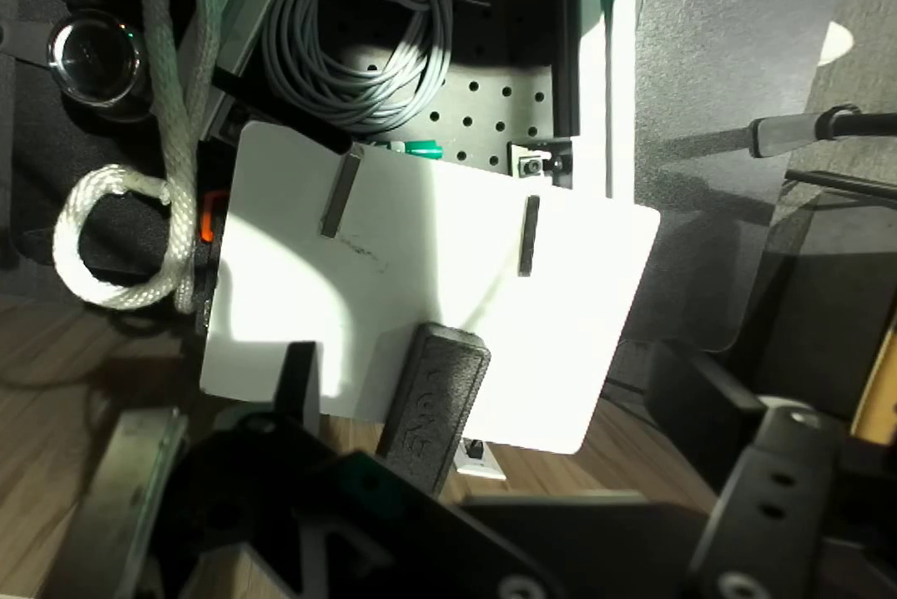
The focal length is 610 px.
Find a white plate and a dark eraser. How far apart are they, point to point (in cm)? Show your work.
White plate: pixel (561, 349), depth ≈ 46.6 cm
Dark eraser: pixel (431, 407), depth ≈ 44.0 cm
Gap across the image ≈ 10.9 cm
Depth gap = 46.6 − 44.0 = 2.6 cm
Total distance = √(gap across the image² + depth gap²) = √(10.9² + 2.6²) = 11.2 cm
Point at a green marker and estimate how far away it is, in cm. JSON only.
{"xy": [421, 149], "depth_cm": 44.9}
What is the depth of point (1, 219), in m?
1.34
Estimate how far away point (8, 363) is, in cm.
106.5
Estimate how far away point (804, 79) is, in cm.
50.0
